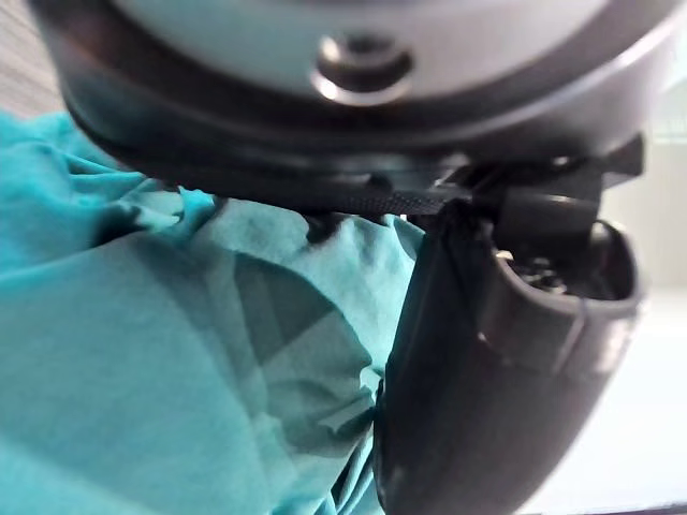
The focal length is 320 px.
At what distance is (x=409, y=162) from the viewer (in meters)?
0.05

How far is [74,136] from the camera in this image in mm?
104

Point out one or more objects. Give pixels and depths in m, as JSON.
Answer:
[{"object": "teal shirt", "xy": [129, 353], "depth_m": 0.072}]

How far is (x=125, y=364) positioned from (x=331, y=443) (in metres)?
0.05

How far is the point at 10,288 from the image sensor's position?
2.46 inches

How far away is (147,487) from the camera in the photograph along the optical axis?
0.06 metres

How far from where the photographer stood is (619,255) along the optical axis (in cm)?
4.9

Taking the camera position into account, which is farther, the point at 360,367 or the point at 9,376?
the point at 360,367

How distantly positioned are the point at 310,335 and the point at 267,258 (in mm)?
25

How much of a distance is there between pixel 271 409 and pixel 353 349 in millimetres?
27

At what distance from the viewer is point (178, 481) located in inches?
2.63

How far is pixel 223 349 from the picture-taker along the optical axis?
0.08 metres

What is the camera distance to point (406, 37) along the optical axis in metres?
0.04

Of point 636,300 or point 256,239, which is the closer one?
point 636,300

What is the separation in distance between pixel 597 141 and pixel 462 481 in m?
0.06

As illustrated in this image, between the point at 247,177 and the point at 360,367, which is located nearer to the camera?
the point at 247,177

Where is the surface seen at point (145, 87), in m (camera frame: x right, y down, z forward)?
(-0.029, -0.026, 0.044)

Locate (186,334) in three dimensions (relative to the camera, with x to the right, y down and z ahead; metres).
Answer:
(-0.042, 0.015, 0.079)
